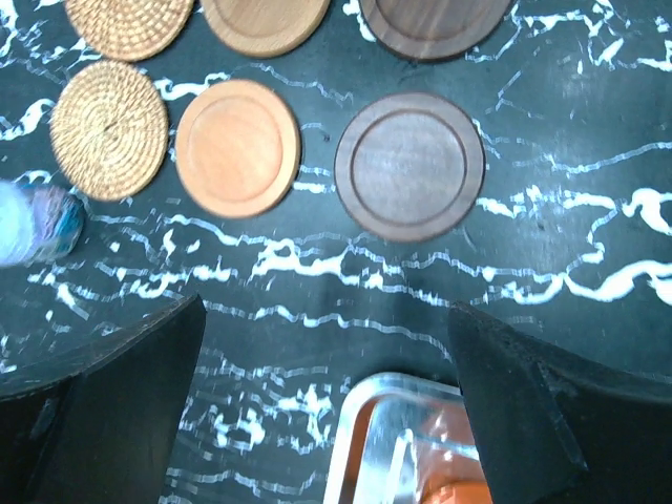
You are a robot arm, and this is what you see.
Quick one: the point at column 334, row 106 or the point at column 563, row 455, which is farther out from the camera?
point at column 334, row 106
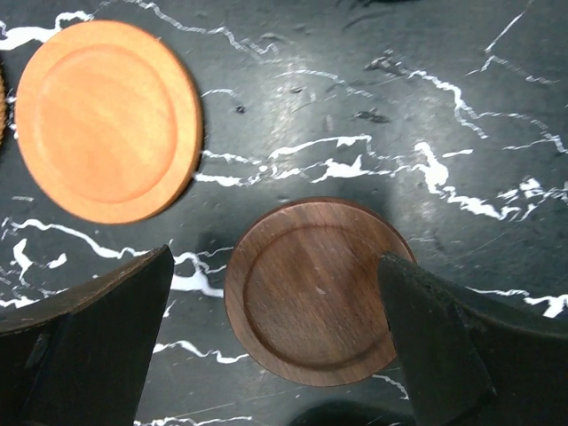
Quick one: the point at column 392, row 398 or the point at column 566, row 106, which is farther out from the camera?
point at column 392, row 398
